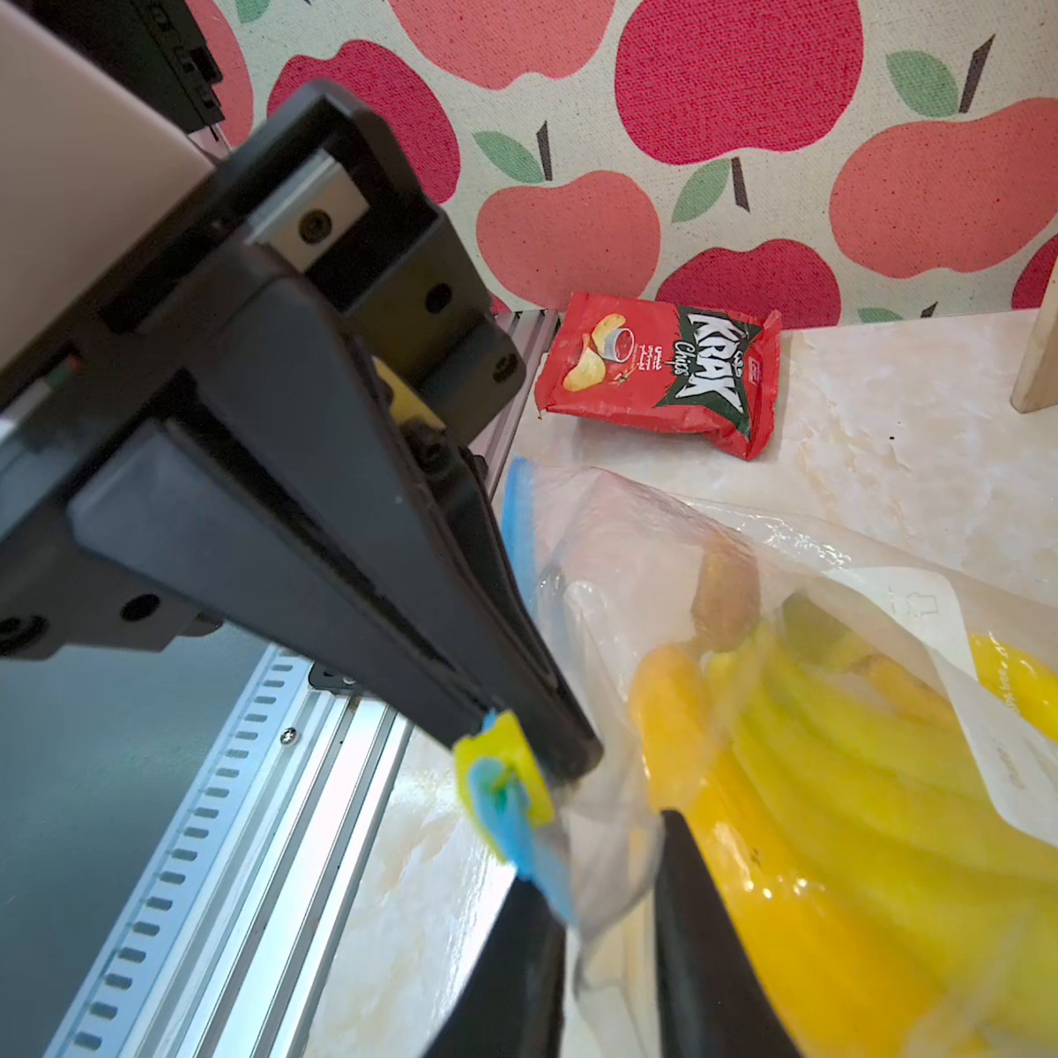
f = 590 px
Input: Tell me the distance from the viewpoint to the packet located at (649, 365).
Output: 48.8 cm
